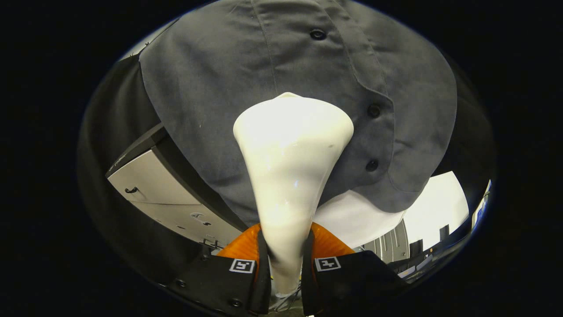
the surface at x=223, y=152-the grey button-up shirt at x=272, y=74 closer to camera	The grey button-up shirt at x=272, y=74
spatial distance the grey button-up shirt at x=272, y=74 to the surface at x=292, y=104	4 centimetres
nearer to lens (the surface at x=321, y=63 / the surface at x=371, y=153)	The surface at x=321, y=63
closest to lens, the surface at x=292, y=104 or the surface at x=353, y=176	The surface at x=292, y=104
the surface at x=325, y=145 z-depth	11 centimetres
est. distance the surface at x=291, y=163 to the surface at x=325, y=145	3 centimetres
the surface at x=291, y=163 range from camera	10 centimetres
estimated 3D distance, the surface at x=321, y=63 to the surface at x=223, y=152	14 centimetres
